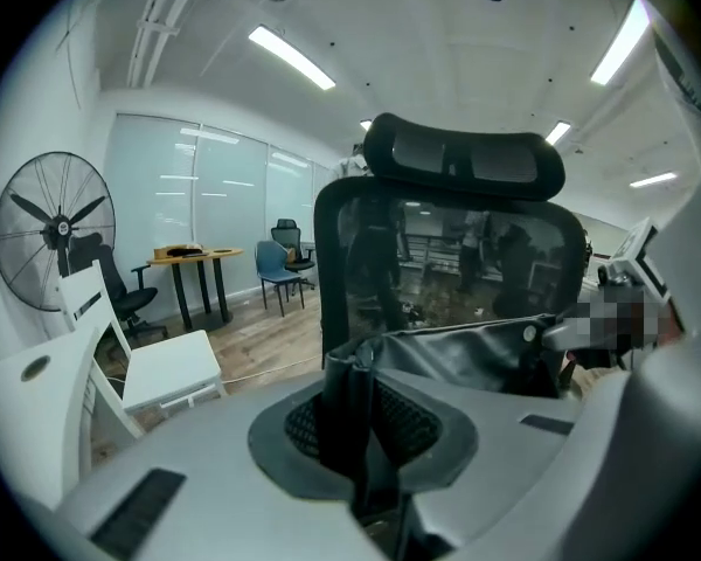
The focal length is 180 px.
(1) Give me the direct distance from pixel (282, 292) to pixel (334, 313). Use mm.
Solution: 2777
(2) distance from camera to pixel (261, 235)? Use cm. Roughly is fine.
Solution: 277
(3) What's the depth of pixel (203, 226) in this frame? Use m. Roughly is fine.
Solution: 1.95
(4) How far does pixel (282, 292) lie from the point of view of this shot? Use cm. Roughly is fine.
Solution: 287
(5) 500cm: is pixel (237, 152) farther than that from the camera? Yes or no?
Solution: No
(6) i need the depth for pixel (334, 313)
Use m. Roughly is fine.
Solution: 0.33
